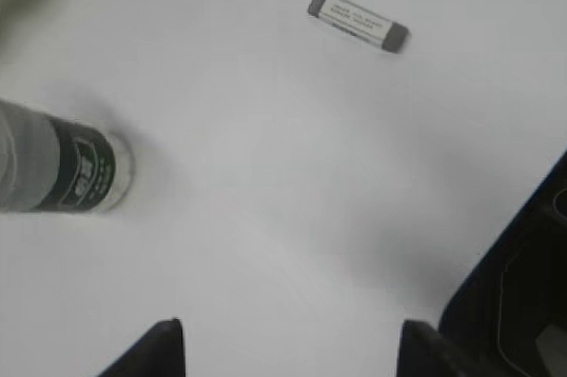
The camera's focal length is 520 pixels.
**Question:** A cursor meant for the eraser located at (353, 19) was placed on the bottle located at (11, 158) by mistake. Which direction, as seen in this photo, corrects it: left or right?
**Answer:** right

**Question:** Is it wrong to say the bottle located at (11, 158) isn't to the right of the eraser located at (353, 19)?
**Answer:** no

